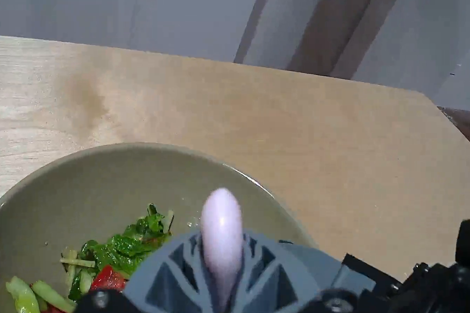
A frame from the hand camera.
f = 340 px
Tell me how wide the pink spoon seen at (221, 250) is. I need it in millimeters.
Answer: Best guess: 13 mm.
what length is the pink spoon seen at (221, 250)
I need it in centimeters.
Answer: 3.7 cm, roughly.
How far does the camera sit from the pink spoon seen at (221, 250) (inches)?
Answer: Approximately 4.1 in.
